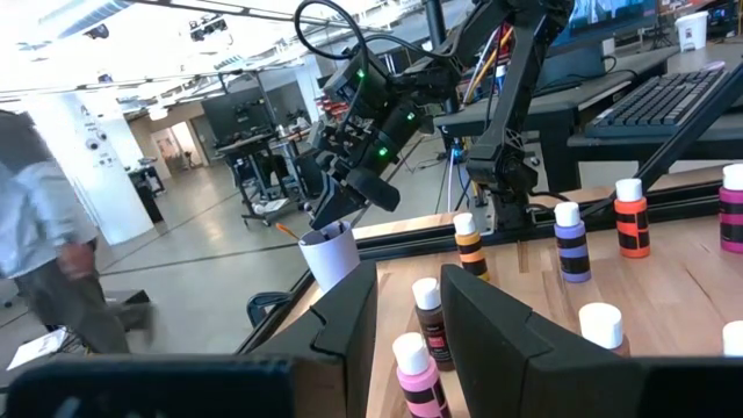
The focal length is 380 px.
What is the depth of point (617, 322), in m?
0.264
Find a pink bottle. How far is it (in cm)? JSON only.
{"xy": [419, 379], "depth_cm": 30.0}
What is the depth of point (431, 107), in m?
0.525
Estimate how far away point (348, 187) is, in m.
0.480
